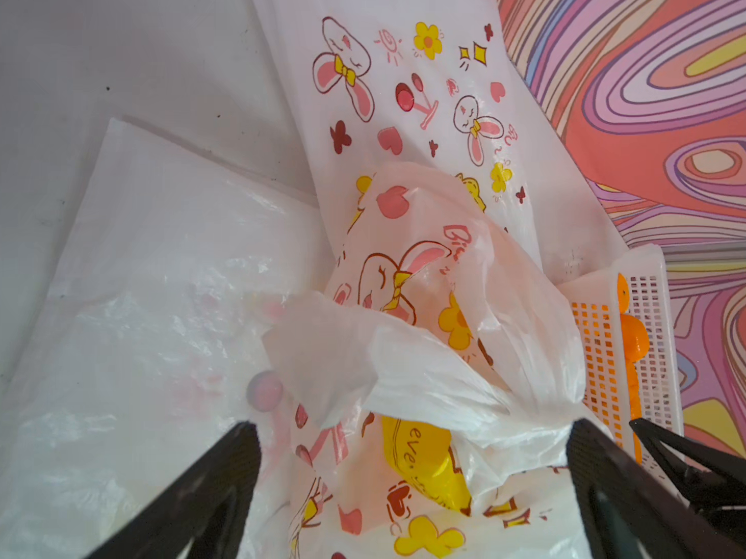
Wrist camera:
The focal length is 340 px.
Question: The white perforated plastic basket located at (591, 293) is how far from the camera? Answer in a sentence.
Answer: The depth at the white perforated plastic basket is 43.4 cm.

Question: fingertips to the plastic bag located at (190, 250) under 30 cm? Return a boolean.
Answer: True

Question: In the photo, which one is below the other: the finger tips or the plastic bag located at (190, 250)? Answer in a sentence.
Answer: In the photo, the finger tips are below the plastic bag located at (190, 250).

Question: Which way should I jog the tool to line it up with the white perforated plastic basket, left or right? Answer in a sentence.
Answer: For alignment with the white perforated plastic basket, the direction of travel is right.

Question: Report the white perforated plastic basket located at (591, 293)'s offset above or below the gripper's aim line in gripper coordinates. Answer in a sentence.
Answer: The TCP, moving up or down in the gripper's frame to center on the white perforated plastic basket located at (591, 293), needs to go 15.5 cm down.

